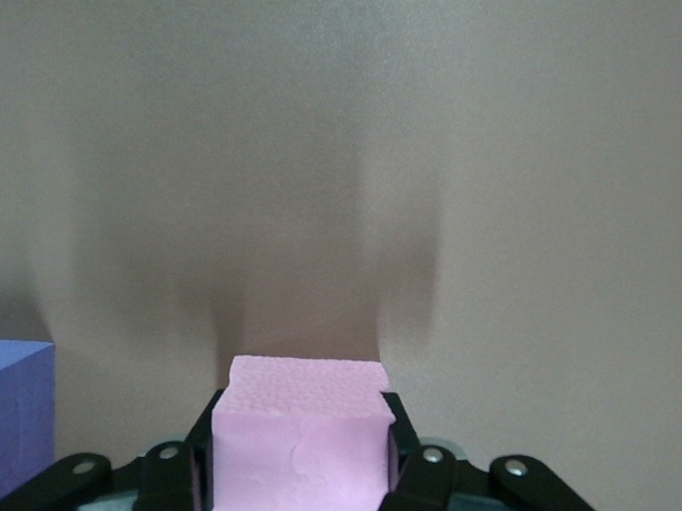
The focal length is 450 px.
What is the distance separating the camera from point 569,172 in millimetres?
180

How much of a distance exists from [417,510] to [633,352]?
151mm

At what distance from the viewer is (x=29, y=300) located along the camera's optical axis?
17.4cm

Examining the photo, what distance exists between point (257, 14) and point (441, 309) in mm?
135

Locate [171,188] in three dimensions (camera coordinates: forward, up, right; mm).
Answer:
(172, 26, -66)

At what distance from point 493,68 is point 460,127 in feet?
0.085

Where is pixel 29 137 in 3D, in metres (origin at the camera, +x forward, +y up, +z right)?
(0.168, 0.045, -0.119)

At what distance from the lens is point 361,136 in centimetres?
17.4

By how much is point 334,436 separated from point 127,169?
125 millimetres

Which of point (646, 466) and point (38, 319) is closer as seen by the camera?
point (38, 319)

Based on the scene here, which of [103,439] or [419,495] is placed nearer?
[419,495]

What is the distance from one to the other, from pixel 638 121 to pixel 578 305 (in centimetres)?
7.8

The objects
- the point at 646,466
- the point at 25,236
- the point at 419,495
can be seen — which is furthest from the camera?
the point at 646,466

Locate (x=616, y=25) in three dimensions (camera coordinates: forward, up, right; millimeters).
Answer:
(176, 90, 108)

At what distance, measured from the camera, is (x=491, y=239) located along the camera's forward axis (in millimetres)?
181

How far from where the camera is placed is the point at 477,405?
188 millimetres

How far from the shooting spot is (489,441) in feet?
0.622

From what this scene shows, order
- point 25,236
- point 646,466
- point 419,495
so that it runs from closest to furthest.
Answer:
point 419,495
point 25,236
point 646,466

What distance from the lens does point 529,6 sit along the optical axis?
0.569 feet

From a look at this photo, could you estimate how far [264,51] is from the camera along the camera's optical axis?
169mm

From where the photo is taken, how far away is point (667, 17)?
0.177 m

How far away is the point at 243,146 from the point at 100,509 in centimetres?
12.5

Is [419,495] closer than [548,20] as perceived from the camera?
Yes
